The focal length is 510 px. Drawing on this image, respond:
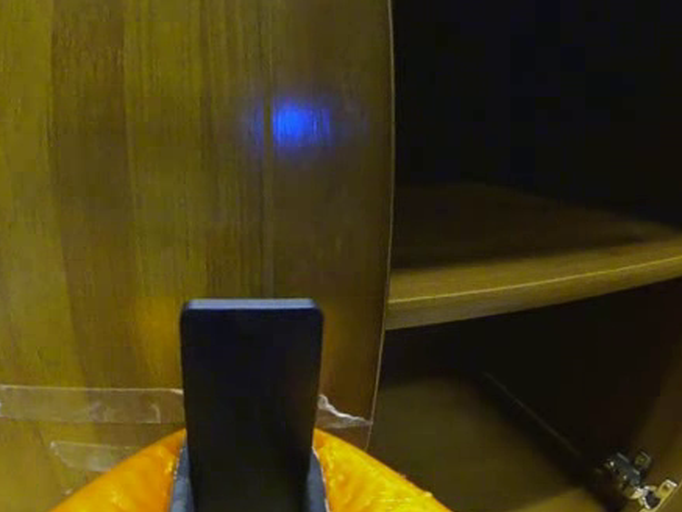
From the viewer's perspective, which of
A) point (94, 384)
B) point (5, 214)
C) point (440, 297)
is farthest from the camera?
point (440, 297)

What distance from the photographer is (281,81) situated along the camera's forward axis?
0.12 meters

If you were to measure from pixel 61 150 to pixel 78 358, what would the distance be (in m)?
0.07

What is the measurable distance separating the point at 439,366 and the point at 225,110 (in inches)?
22.01

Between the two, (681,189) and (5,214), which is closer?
(5,214)

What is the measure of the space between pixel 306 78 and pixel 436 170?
1.179 ft

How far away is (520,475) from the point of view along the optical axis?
421 millimetres

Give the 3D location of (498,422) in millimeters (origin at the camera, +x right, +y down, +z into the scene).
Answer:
(183, 212, 517)

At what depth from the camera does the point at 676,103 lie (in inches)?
10.95

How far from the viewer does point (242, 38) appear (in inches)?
4.44

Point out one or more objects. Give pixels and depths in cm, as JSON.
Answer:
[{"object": "dark upright handle", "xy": [248, 430], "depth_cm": 12.0}, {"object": "bare shelf", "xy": [543, 248], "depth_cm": 23.2}]

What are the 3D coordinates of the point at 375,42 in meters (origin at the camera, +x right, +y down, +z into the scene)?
(0.011, -0.063, 0.121)

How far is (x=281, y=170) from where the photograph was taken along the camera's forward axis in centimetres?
12.6

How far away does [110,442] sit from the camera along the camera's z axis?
0.14 metres

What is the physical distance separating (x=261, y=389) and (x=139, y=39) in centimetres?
10.4

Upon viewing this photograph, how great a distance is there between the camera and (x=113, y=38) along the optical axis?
10.3 centimetres

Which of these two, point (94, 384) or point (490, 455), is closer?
point (94, 384)

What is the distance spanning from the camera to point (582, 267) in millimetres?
200
